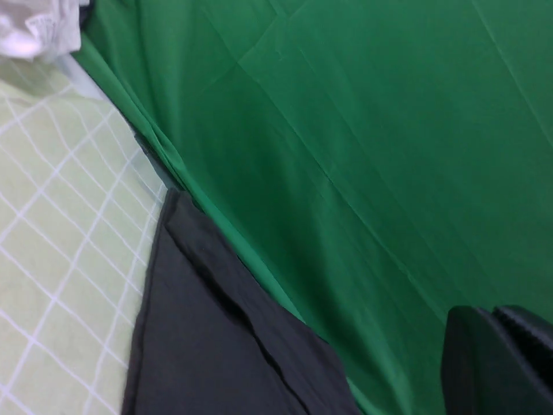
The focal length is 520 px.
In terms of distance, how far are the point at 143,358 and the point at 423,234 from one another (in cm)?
44.5

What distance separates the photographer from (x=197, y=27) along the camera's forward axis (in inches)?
23.13

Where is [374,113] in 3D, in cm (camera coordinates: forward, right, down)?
(63.8, 12.0, -11.5)

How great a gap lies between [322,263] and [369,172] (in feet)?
0.47

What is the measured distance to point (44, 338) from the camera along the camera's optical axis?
1.047 feet

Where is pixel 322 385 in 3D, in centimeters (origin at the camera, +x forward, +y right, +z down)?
(72.3, 6.4, 24.8)

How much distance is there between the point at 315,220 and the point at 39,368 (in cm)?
43.7

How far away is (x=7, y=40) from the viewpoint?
38.3 cm

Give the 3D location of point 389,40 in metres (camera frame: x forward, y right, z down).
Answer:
(0.602, 0.131, -0.193)

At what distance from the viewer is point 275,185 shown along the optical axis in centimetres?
67.4

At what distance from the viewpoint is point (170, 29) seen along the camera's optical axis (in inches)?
22.74

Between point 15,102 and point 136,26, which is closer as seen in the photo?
point 15,102

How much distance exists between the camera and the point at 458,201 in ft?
2.27

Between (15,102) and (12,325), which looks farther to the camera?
(15,102)

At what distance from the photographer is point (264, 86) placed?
62.0cm

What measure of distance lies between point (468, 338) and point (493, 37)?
592mm

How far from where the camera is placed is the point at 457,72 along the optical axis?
0.62 m

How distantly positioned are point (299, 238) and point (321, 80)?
211 mm

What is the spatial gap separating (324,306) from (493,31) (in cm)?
41.8

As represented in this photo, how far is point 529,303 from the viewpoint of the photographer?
2.502 feet

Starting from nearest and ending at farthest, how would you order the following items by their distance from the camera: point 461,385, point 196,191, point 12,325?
1. point 461,385
2. point 12,325
3. point 196,191

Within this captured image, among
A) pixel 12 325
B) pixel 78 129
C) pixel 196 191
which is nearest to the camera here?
pixel 12 325

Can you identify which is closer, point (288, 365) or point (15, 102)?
point (15, 102)
